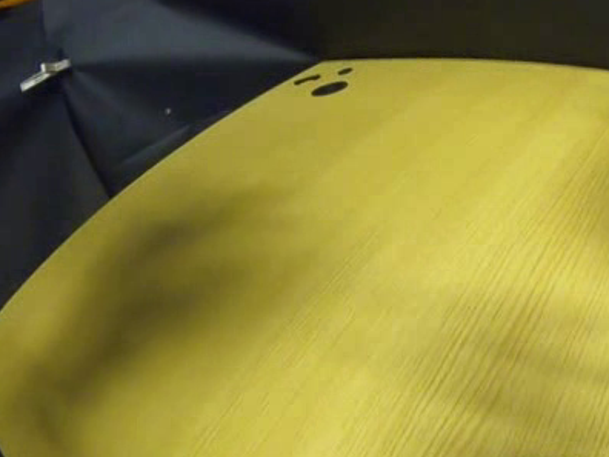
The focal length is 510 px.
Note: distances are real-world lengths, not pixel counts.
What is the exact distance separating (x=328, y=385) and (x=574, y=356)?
135 mm

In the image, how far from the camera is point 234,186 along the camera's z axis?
0.518 metres

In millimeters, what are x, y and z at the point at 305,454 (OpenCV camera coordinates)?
(-8, 125, 229)

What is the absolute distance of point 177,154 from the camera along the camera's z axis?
694 millimetres

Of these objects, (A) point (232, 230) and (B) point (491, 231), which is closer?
(B) point (491, 231)

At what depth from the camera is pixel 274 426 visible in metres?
0.252

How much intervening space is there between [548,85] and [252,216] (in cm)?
36.6

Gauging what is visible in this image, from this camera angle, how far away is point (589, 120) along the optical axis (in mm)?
412

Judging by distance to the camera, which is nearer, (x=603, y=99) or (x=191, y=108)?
(x=603, y=99)

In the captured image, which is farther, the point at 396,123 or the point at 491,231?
the point at 396,123

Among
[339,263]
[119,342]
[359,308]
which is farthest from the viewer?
[119,342]

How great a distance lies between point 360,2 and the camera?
0.659 metres

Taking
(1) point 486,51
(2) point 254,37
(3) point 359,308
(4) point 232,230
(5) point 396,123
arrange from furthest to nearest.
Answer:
(2) point 254,37, (1) point 486,51, (5) point 396,123, (4) point 232,230, (3) point 359,308

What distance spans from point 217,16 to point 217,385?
0.732 metres

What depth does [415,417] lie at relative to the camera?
0.221 metres

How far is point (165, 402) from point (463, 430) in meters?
0.198

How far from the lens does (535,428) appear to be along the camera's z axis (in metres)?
0.187

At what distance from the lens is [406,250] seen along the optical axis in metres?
0.332

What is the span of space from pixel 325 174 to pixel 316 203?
5.4cm

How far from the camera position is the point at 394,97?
1.934 ft

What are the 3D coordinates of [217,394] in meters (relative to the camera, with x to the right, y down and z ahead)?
(-0.060, 0.107, 0.289)

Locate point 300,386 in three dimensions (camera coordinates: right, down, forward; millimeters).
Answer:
(-6, 97, 267)

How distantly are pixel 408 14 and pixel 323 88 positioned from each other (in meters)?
0.165
